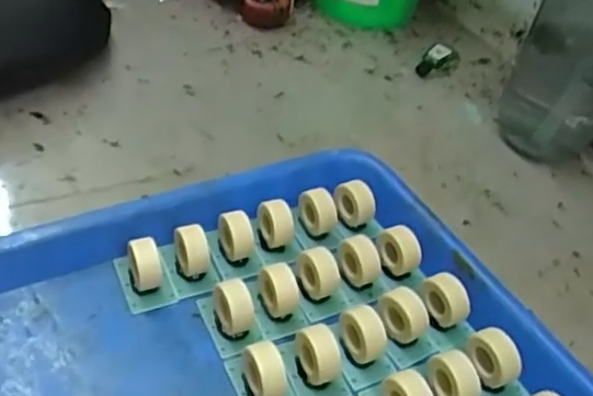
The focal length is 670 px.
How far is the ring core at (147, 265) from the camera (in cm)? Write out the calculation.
Edges: (140, 238), (149, 292)
True size ≈ 3.0 cm
Size in the image = √((149 − 140)² + (292 − 238)²) = 55 px
Depth = focal length × true size / size in the image = 670 × 3.0 / 55 = 36.5 cm
